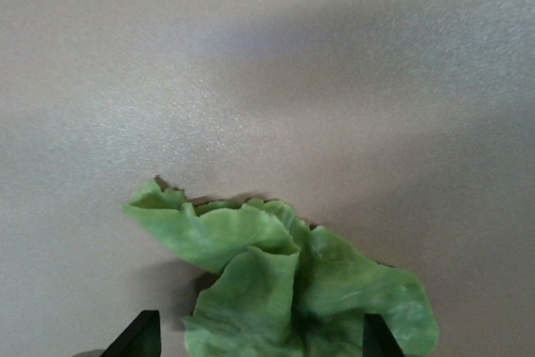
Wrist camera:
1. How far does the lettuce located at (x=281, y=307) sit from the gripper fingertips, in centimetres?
3.4
